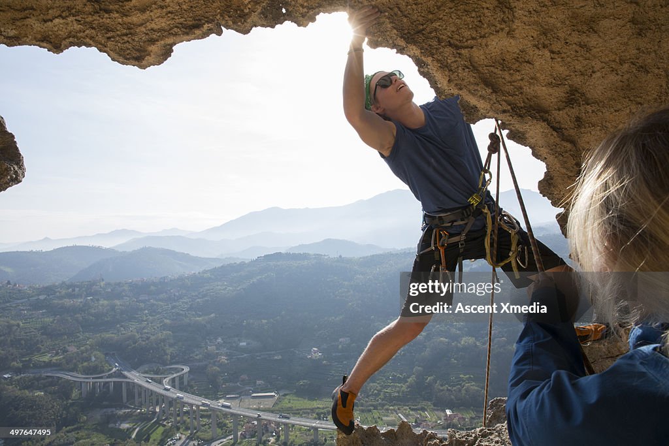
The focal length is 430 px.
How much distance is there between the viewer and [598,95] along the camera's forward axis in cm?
281

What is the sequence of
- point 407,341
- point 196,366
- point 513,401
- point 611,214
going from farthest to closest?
point 196,366
point 407,341
point 513,401
point 611,214

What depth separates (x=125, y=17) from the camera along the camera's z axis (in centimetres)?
264

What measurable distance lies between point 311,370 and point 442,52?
87.4ft

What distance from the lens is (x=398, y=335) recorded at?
10.6 feet

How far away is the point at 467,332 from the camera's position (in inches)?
954

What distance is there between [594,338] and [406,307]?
135 centimetres

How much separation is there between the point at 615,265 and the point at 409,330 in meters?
2.31

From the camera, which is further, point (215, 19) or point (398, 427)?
point (398, 427)

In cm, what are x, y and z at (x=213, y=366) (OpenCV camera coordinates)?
(-801, 950, 2831)

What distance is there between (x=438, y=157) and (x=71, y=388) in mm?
27774

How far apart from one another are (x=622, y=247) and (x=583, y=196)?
0.16 m

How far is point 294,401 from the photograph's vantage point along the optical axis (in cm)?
2322

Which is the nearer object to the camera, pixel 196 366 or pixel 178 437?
pixel 178 437

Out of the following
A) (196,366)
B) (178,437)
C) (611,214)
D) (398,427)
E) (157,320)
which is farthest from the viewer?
(157,320)

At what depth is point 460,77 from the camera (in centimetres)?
275

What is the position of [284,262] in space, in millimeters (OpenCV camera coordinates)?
(-5553, 4428, 47594)

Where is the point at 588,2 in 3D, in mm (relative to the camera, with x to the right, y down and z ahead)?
(1487, -1287, 2504)

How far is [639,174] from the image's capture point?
97 centimetres

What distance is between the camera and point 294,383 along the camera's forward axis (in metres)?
25.9

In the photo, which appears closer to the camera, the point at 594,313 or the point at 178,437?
the point at 594,313

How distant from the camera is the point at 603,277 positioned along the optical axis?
1.11 meters

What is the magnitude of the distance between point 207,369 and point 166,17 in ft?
93.1
